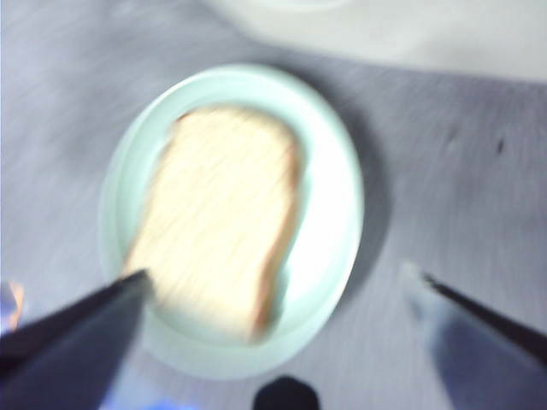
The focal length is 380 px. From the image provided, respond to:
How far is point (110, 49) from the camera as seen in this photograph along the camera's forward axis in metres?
0.349

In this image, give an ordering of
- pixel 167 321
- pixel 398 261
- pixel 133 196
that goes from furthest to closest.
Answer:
pixel 133 196 → pixel 167 321 → pixel 398 261

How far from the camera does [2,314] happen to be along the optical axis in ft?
1.303

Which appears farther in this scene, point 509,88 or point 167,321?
point 167,321

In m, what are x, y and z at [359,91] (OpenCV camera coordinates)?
(0.050, -0.071, 0.243)

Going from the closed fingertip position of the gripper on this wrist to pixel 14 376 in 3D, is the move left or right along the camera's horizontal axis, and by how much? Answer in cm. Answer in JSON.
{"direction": "left", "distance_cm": 3.8}

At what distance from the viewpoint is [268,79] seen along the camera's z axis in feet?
0.808

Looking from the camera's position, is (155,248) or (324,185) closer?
(324,185)

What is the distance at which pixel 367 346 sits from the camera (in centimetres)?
8.3

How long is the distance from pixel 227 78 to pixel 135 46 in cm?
12.5

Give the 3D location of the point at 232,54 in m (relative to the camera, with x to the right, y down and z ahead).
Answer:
(-0.036, -0.112, 0.289)

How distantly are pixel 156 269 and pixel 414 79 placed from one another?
0.212 metres

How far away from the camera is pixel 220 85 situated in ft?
0.884

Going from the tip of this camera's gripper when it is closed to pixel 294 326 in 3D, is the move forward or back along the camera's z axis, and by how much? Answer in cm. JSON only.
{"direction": "forward", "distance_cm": 10.7}

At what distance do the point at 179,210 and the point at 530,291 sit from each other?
0.706 feet

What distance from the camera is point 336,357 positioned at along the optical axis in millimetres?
79

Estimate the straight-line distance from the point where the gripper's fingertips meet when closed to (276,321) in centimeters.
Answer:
12.8

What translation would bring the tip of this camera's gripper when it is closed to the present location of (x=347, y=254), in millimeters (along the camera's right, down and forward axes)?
(39, 4, 91)

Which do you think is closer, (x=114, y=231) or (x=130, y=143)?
(x=130, y=143)

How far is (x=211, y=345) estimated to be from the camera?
0.269 feet

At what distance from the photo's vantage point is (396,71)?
233mm

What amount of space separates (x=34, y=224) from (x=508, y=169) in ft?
1.325

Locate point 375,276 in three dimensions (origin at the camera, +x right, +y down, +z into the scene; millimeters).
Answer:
(57, 44, 232)

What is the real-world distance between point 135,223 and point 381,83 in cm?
21.8

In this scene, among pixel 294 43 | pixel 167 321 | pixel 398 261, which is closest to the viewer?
pixel 398 261

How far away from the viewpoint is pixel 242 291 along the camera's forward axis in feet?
0.805

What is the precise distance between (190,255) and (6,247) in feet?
0.847
